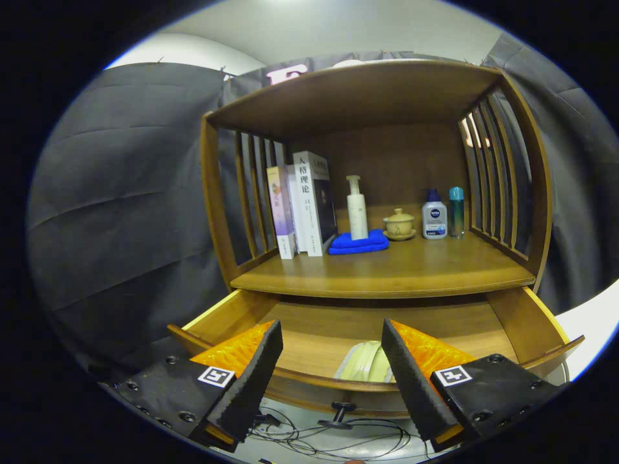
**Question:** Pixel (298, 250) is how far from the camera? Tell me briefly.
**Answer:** Approximately 512 mm.

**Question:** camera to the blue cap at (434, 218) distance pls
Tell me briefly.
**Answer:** It's 441 mm away.

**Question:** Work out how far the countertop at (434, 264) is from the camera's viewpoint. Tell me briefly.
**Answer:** Roughly 314 mm.

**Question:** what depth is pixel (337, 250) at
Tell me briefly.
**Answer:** About 462 mm from the camera.

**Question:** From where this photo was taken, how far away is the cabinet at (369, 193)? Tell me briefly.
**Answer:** Maybe 583 mm.

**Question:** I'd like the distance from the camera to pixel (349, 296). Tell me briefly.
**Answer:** Estimated at 284 mm.

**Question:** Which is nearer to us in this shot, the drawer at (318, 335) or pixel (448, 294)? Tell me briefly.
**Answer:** Looks like pixel (448, 294).

